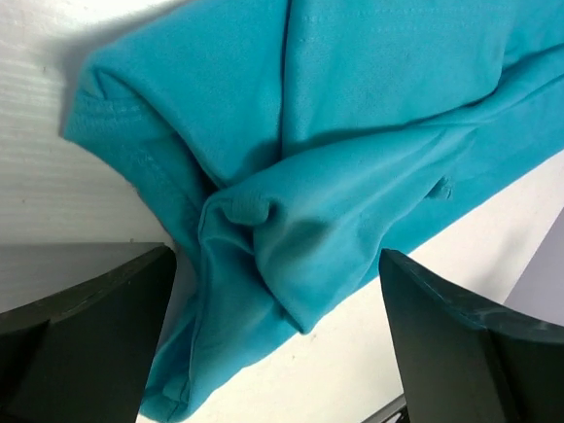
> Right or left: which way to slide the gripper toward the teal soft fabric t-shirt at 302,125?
right
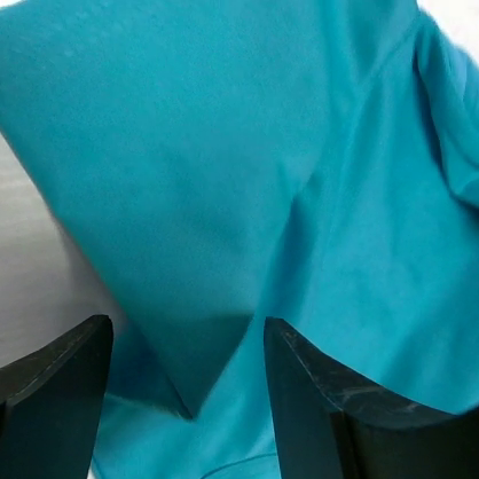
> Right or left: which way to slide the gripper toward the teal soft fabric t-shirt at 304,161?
right
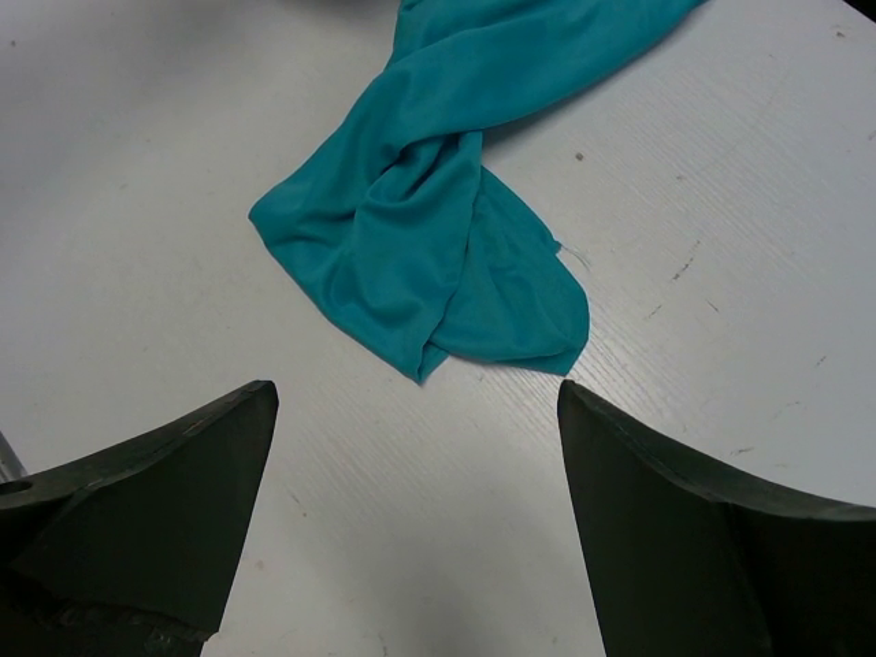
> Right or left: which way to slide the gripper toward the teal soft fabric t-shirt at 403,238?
left
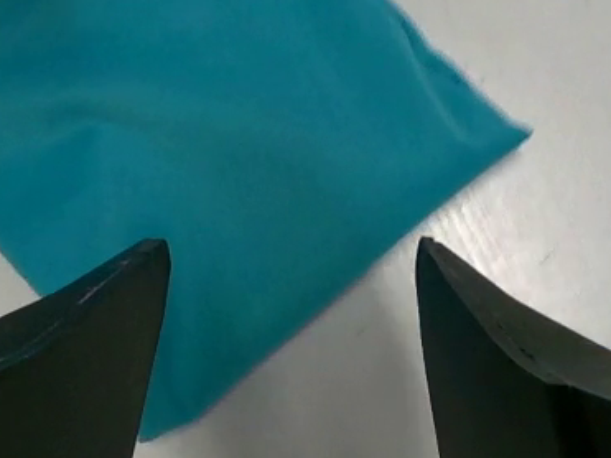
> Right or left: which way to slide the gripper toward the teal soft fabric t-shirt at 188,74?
left
